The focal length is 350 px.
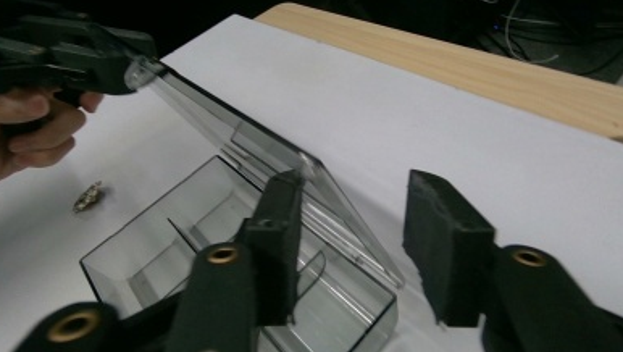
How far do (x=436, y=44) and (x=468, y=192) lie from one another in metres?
0.250

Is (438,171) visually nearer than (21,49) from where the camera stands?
No

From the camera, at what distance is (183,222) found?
29.5cm

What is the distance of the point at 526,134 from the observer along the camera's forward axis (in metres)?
0.286

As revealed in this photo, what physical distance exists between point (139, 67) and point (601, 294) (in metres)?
0.292

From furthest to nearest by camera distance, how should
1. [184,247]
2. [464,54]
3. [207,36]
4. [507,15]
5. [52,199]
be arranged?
[507,15] → [207,36] → [464,54] → [52,199] → [184,247]

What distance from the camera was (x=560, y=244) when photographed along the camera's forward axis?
0.731ft

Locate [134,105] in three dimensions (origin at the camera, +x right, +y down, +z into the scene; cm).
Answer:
(-23.3, -9.3, 46.4)

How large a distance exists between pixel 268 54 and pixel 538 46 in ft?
4.758

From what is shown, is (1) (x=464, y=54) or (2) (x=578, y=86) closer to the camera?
(2) (x=578, y=86)

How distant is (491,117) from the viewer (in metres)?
0.308

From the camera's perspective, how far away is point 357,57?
416mm

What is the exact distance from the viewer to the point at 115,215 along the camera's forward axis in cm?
33.8

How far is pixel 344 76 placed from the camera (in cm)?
39.7

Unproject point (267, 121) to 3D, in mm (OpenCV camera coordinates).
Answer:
(-47, -58, 375)

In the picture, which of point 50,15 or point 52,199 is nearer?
point 50,15

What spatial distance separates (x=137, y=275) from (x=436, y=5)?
133.4 cm

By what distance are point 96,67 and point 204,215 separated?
0.502 feet

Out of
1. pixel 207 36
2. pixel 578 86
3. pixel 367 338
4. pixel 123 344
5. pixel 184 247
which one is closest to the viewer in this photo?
pixel 123 344

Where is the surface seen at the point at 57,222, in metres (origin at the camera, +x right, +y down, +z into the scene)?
(-0.252, 0.046, 0.352)

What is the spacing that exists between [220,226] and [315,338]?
0.125m

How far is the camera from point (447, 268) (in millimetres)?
68

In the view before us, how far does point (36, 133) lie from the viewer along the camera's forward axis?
241 mm
